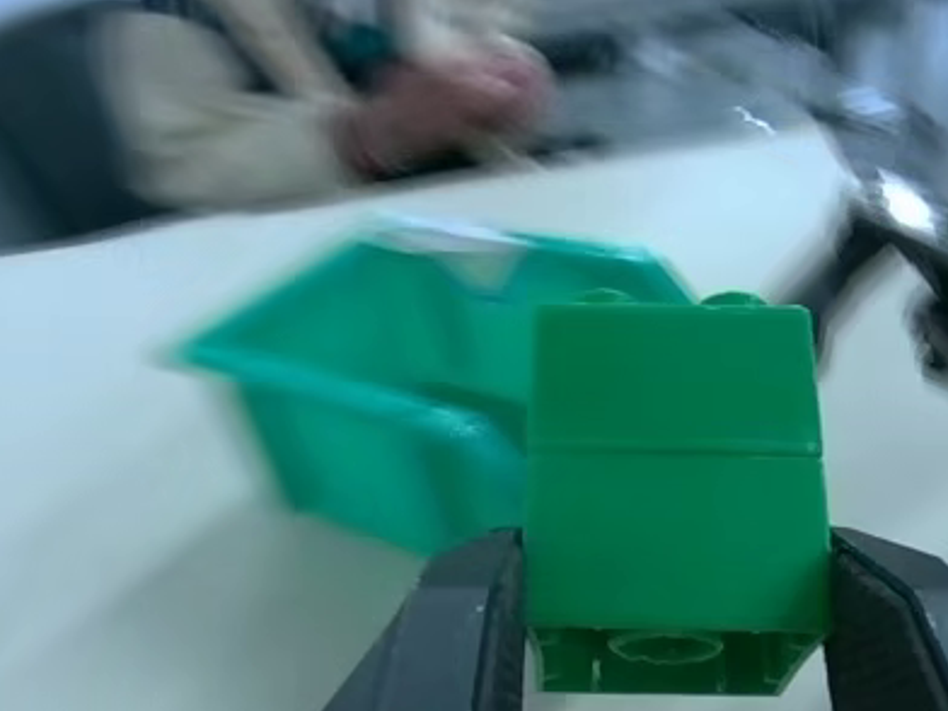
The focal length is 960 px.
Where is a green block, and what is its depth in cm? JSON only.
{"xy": [675, 501], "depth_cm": 9.8}
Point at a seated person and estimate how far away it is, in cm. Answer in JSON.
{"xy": [315, 66], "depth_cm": 84.3}
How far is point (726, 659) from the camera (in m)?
0.109
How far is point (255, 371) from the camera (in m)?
0.340
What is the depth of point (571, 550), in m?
0.097
